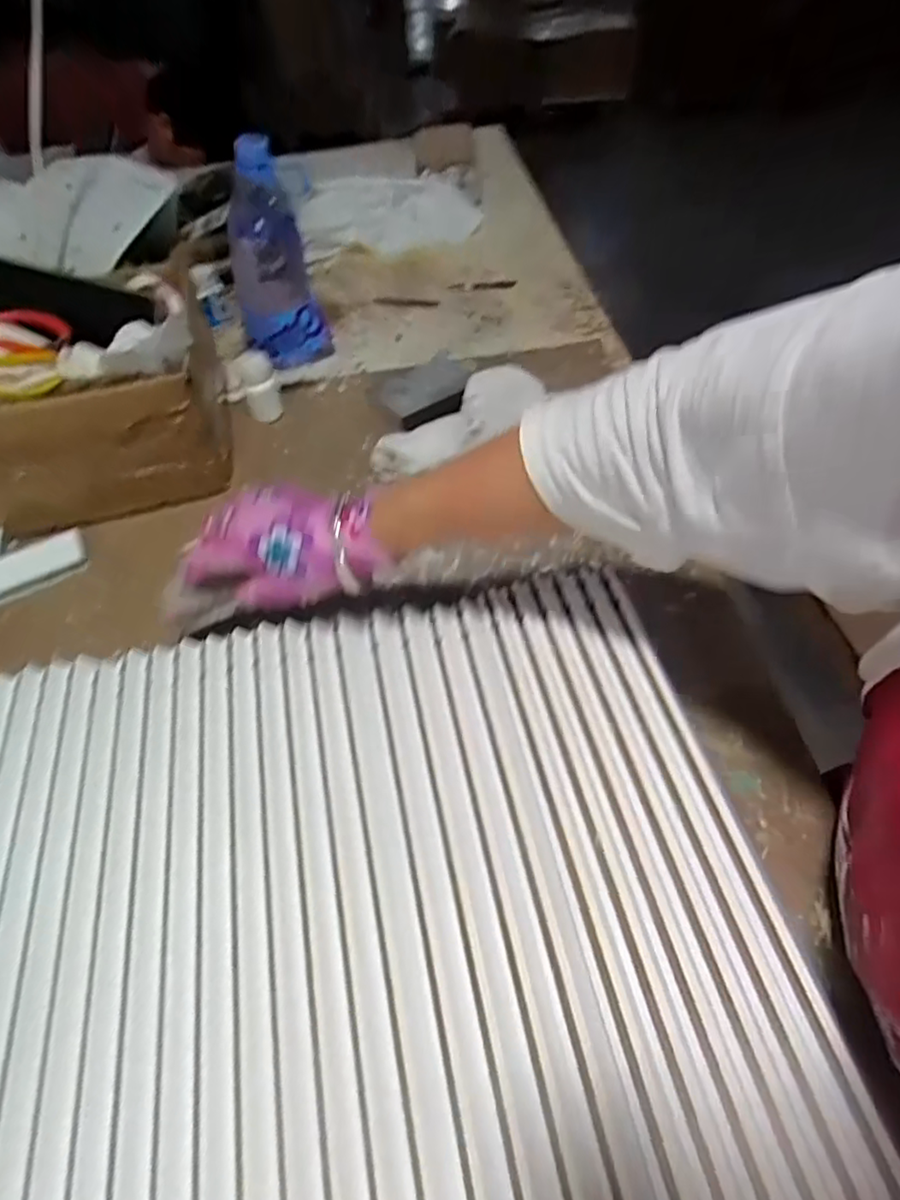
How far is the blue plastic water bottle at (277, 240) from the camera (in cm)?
71.5
